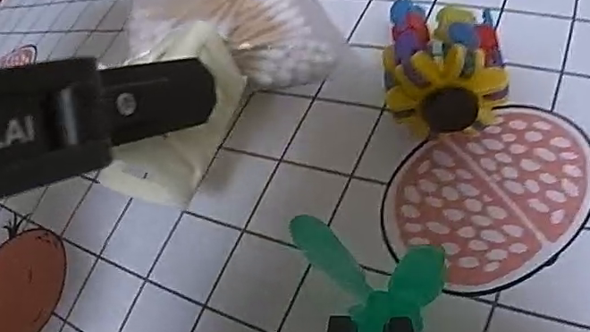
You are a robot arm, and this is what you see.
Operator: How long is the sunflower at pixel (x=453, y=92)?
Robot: 3.7 cm
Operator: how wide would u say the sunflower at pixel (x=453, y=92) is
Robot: 2.6 cm
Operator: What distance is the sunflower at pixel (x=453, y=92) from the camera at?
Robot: 15.9 cm
